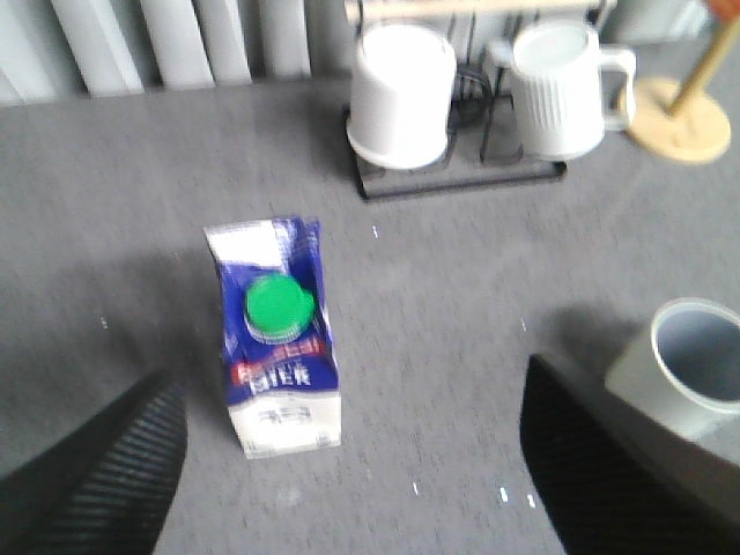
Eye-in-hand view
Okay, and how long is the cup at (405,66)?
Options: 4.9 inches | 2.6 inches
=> 4.9 inches
